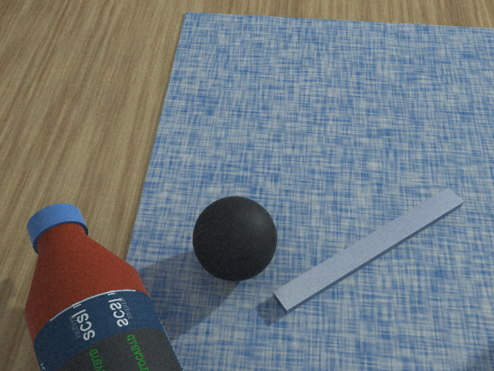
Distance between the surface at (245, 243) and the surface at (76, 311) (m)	0.090
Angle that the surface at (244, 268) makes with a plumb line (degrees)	14
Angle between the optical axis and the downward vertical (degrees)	36
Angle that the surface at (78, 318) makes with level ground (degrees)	9
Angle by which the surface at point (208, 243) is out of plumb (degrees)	39
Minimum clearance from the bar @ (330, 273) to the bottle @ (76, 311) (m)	0.067
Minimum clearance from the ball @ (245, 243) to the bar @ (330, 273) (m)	0.013
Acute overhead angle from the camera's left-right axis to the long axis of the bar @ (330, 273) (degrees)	33
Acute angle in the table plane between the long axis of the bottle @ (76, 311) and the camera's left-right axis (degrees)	62
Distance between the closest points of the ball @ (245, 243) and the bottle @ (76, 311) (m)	0.033
